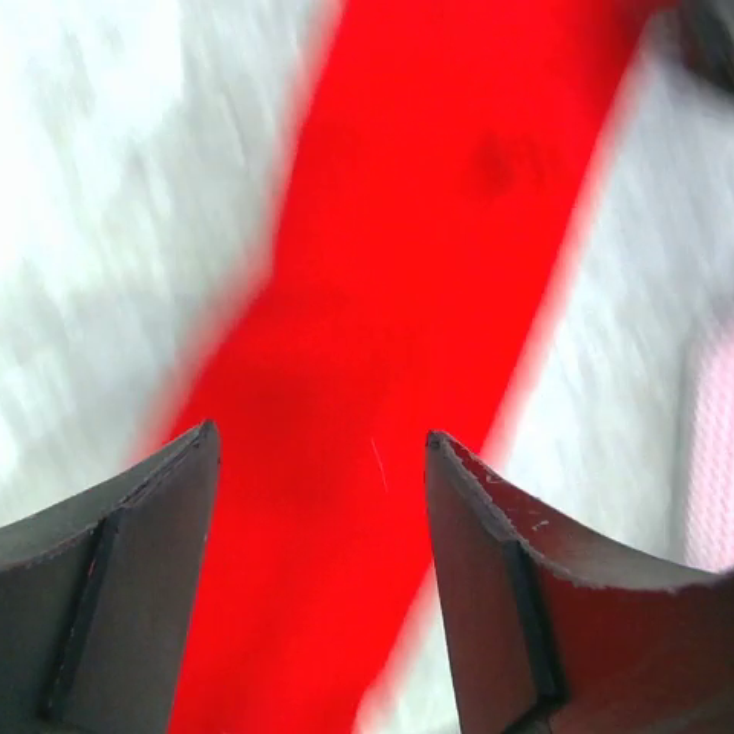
1. can u tell if the red cloth near [456, 118] is left or right of gripper
Answer in JSON.
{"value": "right"}
2. Estimate how much forward motion is left before the fingertips draw even with the red cloth near [456, 118]. In inches, please. Answer in JSON.
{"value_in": 10.4}
